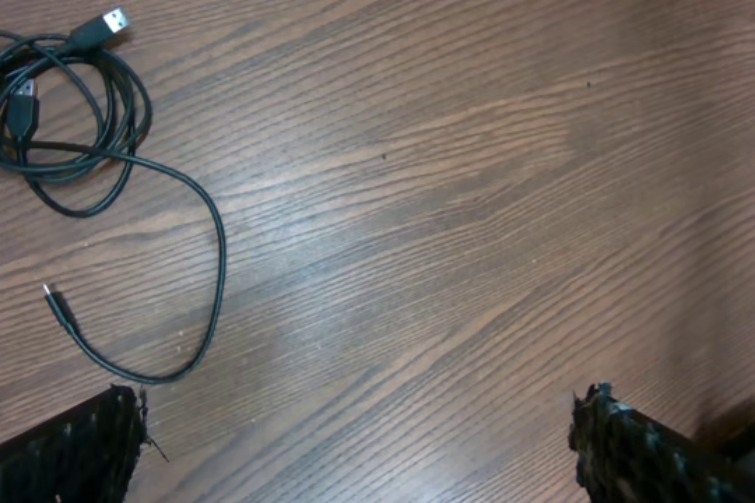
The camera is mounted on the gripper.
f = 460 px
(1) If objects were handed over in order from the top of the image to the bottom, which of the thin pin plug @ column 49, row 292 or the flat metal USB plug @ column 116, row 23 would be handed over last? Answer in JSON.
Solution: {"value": "the thin pin plug"}
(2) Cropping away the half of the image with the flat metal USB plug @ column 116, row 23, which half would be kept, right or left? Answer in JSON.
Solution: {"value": "right"}
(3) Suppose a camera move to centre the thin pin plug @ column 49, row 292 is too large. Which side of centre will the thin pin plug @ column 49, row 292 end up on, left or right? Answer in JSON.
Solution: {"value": "right"}
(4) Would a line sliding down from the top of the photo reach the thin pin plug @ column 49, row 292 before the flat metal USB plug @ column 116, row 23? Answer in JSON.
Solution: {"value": "no"}
